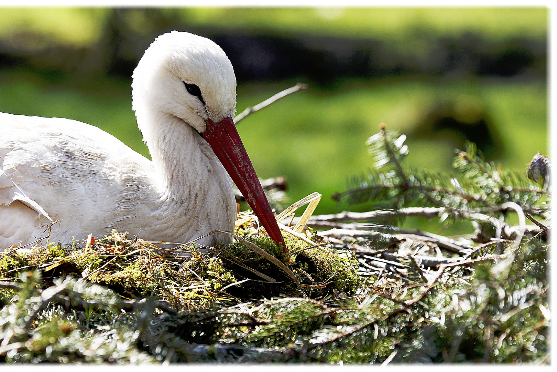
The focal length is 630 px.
How far does the small stick at pixel (x=269, y=101) lie from the point of view of this shot? Use a full sentence.

The distance between the lens and the small stick at pixel (x=269, y=101) is 0.739 m.

depth of the spot at pixel (x=162, y=104)
Use a full sentence.

In camera coordinates, the spot at pixel (x=162, y=104) has a depth of 0.627 m.

What distance is the spot at pixel (x=203, y=103) from the camera at? Use a full sentence.

Seen from the camera, the spot at pixel (x=203, y=103) lies at a depth of 0.607 m.

At what distance from the camera does the spot at pixel (x=490, y=192) appear? Use a full sentence.

Seen from the camera, the spot at pixel (x=490, y=192) lies at a depth of 0.600 m.

